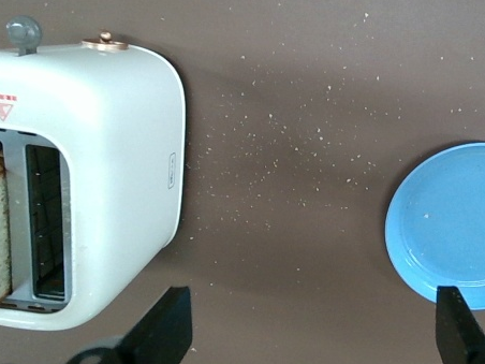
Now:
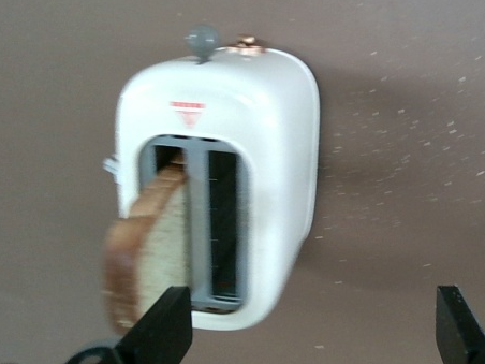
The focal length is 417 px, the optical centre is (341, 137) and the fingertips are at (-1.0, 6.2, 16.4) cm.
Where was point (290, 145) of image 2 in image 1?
[119, 143]
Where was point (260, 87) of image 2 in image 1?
[81, 83]
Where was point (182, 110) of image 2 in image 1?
out of view
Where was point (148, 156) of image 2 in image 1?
out of view
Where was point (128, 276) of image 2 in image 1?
out of view
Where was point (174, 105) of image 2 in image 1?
out of view
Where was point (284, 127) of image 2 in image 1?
[110, 124]
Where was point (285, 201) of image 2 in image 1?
[113, 199]
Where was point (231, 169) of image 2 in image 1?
[56, 163]
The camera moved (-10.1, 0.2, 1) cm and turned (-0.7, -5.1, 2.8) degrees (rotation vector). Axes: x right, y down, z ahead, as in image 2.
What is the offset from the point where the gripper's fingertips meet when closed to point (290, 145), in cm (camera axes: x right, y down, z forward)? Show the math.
Match in image 1: (119, 143)
Lens distortion: small
Without the rotation = (119, 143) rotated by (0.7, 5.1, -2.8) degrees = (165, 147)
Parallax in x = 165 - 290 = -125 px
Pixels from centre = 165 - 341 = -176 px
Depth = (focal length * move right - pixels from centre * move ahead) / parallax = (417 * (-10.1) - (-176) * 1) / (-125) = (-4211.7 - (-176)) / (-125) = -4035.7 / (-125) = 32.3 cm
Right of the camera = (x - centre x) * depth / focal length = (290 - 341) * 32.3 / 417 = -4.0 cm
Down from the camera = (y - centre y) * depth / focal length = (145 - 137) * 32.3 / 417 = 0.6 cm
From the fingertips = (right, down, depth) - fingertips = (-4.0, 0.6, 32.3) - (-1.0, 6.2, 16.4) = (-3.0, -5.6, 15.9) cm
Between the fingers? no
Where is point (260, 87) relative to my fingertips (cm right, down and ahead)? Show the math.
Match in image 1: (81, 83)
Lens distortion: small
Without the rotation = (81, 83) rotated by (0.7, 5.1, -2.8) degrees = (127, 92)
Parallax in x = 127 - 260 = -133 px
Pixels from centre = 127 - 341 = -214 px
Depth = (focal length * move right - pixels from centre * move ahead) / parallax = (417 * (-10.1) - (-214) * 1) / (-133) = (-4211.7 - (-214)) / (-133) = -3997.7 / (-133) = 30.1 cm
Right of the camera = (x - centre x) * depth / focal length = (260 - 341) * 30.1 / 417 = -5.8 cm
Down from the camera = (y - centre y) * depth / focal length = (87 - 137) * 30.1 / 417 = -3.6 cm
From the fingertips = (right, down, depth) - fingertips = (-5.8, -3.6, 30.1) - (-1.0, 6.2, 16.4) = (-4.8, -9.8, 13.7) cm
Between the fingers? no
